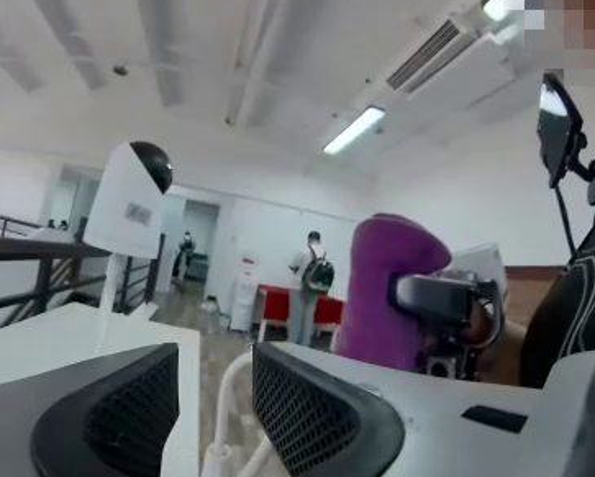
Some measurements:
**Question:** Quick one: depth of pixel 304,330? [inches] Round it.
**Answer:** 139 inches

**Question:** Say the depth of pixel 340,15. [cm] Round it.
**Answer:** 222 centimetres

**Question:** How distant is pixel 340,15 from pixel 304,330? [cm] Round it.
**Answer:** 395 centimetres

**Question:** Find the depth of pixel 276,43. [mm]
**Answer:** 2666 millimetres

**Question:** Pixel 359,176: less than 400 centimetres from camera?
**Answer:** no

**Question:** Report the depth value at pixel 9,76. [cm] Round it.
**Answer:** 209 centimetres

